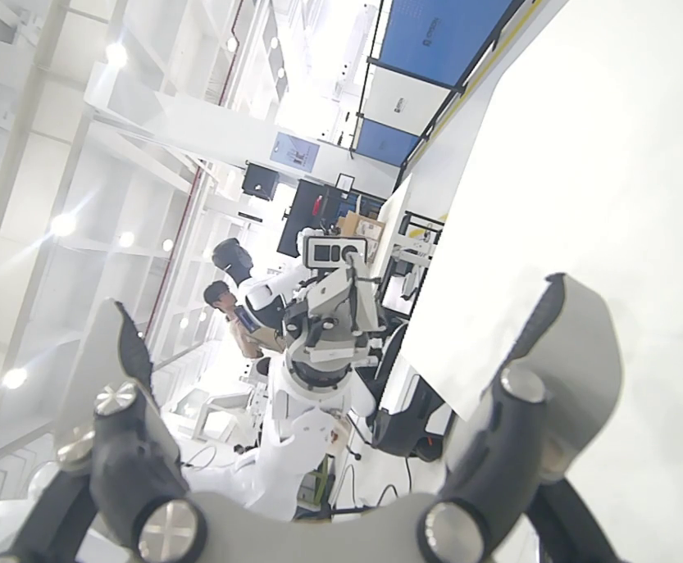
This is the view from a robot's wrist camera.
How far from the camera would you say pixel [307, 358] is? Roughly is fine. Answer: 0.33 m
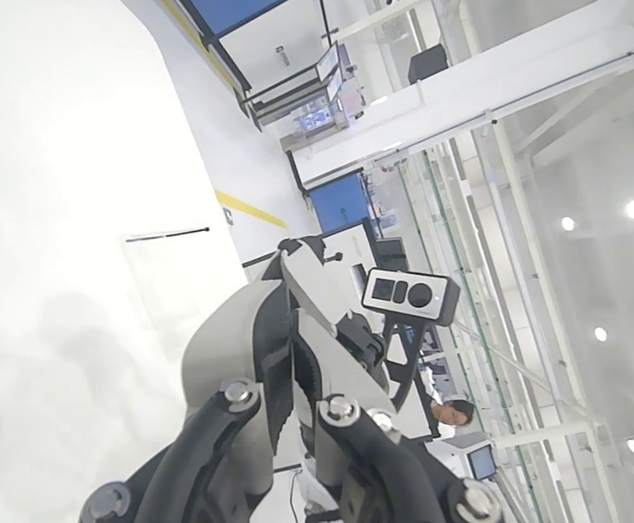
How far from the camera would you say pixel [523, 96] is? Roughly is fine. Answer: 3.19 m
